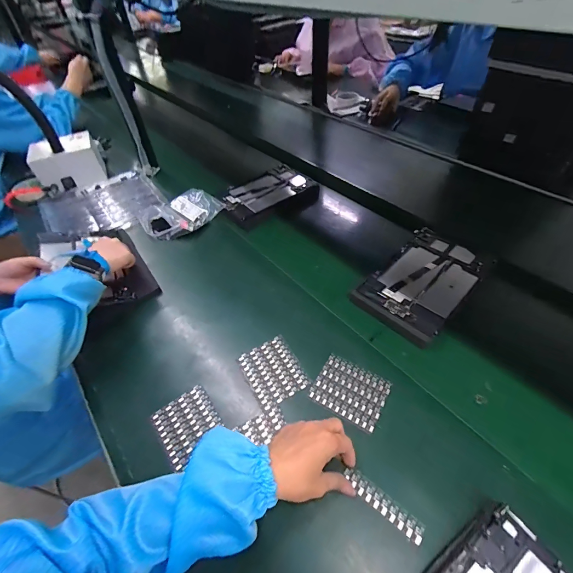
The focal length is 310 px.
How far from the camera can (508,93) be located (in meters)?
0.743

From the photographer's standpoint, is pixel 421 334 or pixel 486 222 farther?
pixel 486 222

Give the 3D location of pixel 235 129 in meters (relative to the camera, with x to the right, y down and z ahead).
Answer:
(-0.296, -0.909, 1.814)

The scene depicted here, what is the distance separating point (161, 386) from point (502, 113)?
0.969m

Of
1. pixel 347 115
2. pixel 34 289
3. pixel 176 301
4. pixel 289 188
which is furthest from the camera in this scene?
pixel 347 115

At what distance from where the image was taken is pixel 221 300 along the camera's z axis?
0.605 meters

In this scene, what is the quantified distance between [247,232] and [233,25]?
133.2 cm

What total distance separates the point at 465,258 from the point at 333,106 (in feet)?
3.018

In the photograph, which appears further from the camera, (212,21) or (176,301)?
(212,21)

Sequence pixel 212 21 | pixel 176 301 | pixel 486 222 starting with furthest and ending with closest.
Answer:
1. pixel 212 21
2. pixel 486 222
3. pixel 176 301

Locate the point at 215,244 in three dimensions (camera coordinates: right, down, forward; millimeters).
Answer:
(-162, -96, 714)

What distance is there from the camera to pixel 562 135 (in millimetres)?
707

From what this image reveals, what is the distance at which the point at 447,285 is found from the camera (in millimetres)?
565

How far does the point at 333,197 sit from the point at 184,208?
38.3 centimetres

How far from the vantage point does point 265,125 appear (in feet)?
5.810

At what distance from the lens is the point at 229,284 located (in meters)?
0.627

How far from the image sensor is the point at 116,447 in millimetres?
435

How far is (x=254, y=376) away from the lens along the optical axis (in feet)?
1.601

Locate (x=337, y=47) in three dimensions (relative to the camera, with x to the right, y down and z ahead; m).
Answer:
(0.253, -1.183, 1.555)

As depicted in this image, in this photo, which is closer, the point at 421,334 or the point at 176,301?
the point at 421,334

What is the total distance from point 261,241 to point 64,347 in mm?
430

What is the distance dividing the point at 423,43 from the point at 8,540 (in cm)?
160.9

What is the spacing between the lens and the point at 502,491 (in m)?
0.370
